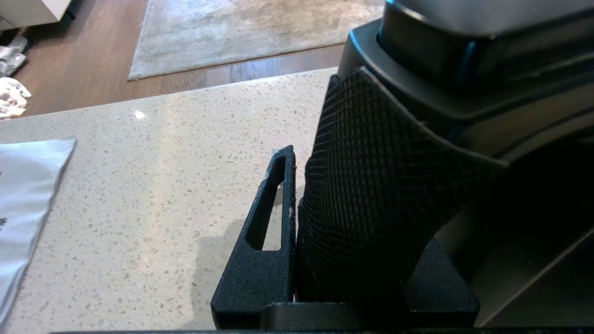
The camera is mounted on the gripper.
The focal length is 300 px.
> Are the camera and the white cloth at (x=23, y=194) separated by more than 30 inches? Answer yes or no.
No
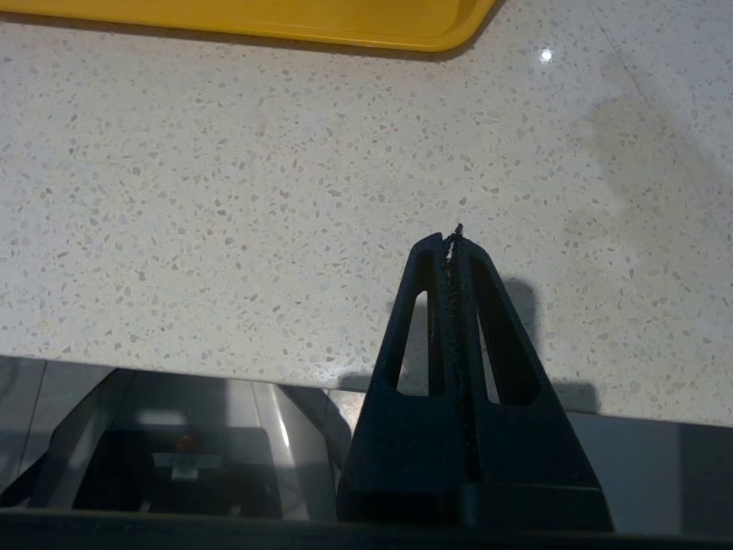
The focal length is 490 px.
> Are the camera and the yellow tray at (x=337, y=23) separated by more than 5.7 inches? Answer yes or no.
Yes
